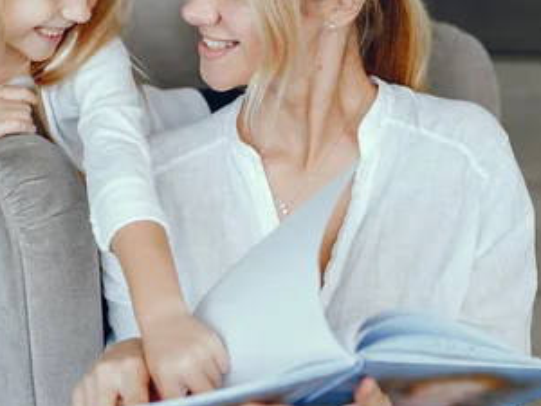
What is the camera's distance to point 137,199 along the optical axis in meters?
1.26

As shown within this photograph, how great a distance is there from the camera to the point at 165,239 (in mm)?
1243

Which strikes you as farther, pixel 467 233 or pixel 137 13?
pixel 137 13

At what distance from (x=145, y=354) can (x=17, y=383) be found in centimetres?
30

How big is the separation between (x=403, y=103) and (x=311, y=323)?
1.66 feet

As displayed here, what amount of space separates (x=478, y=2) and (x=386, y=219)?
300 cm

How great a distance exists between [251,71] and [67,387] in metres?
0.38

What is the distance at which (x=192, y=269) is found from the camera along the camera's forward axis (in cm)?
141

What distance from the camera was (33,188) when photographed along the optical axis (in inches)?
51.9

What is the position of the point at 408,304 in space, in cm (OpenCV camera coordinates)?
(14, 10, 138)

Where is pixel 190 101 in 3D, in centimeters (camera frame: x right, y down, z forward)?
(-10, -13, 168)

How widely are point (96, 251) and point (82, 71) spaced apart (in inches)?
8.6

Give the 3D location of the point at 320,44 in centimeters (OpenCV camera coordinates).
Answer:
(5, -16, 141)

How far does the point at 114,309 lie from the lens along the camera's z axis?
1465 millimetres

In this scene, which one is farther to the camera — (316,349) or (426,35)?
(426,35)

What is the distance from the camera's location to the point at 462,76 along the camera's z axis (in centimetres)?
167

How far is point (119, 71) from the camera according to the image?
149 centimetres

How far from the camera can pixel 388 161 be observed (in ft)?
4.63

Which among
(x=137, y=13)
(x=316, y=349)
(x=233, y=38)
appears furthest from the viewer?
(x=137, y=13)

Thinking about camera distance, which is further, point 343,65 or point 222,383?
point 343,65

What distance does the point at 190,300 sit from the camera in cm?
142

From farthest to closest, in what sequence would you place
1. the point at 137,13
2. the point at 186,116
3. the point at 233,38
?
the point at 137,13, the point at 186,116, the point at 233,38

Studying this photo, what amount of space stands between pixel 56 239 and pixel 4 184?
3.0 inches
